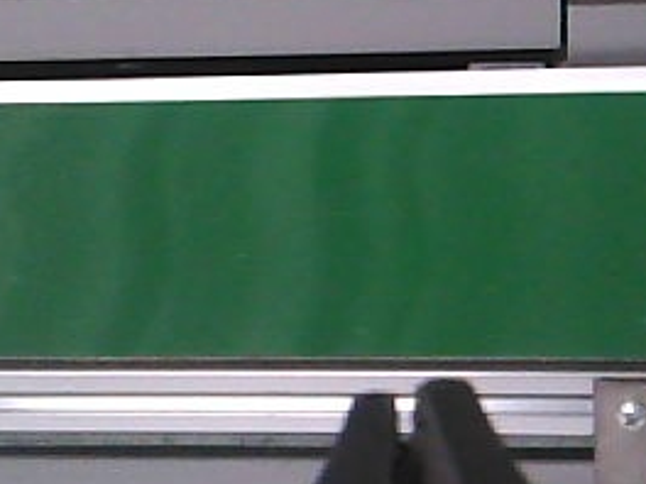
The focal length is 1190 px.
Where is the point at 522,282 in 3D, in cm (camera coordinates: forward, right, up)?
(32.3, 5.4, -1.1)

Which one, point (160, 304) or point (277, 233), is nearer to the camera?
point (160, 304)

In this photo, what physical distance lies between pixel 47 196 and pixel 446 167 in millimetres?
129

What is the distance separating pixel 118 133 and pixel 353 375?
164 mm

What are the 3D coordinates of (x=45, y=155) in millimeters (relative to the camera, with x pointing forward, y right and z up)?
(420, -95, 30)

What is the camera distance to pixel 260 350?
31.4 cm

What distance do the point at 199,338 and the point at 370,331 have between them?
0.148 feet

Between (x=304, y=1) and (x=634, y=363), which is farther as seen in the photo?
(x=304, y=1)

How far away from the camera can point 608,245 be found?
1.090 ft

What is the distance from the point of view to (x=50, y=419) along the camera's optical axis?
12.98 inches

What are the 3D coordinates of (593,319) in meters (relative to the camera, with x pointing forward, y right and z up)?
(0.305, 0.069, -0.020)

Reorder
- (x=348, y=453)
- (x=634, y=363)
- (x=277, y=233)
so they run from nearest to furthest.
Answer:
(x=348, y=453) < (x=634, y=363) < (x=277, y=233)

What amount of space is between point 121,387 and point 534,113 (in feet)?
0.56

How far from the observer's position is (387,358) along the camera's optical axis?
0.30 m

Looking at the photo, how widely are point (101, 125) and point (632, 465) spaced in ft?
0.75

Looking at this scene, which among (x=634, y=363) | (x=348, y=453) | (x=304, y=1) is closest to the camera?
(x=348, y=453)

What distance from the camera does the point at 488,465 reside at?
9.7 cm

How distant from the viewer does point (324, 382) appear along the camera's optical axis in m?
0.31

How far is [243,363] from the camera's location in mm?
312

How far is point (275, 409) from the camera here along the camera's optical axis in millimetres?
314

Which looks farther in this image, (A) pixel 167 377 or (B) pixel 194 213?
(B) pixel 194 213

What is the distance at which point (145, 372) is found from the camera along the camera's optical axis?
31.6cm

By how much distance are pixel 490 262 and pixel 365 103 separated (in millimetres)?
111
